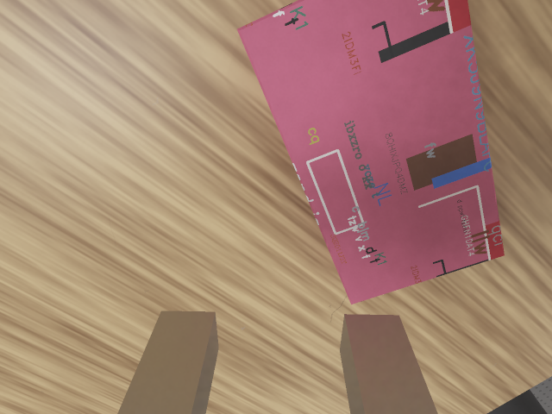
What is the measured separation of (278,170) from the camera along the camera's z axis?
0.161 metres

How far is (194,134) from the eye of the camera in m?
0.153

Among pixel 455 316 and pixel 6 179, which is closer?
pixel 6 179

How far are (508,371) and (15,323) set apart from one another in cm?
29.7

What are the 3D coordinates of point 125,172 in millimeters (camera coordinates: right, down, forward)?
(-68, -16, 160)

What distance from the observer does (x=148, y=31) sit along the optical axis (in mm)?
135

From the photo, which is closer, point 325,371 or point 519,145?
point 519,145

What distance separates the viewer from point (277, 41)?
0.387ft

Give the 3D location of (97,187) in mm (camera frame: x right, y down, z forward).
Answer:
(-82, -9, 163)

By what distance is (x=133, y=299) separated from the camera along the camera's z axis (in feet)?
0.634

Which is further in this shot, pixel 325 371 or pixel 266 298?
pixel 325 371

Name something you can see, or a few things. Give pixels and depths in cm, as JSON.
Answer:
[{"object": "box", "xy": [383, 134], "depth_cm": 13.3}]

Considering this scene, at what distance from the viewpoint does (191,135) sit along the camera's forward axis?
153 millimetres

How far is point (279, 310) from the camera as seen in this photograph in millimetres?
199

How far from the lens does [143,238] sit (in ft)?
0.577

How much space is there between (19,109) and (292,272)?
0.469 ft

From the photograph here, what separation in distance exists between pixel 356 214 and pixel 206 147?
71 mm

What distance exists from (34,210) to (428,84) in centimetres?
17.9
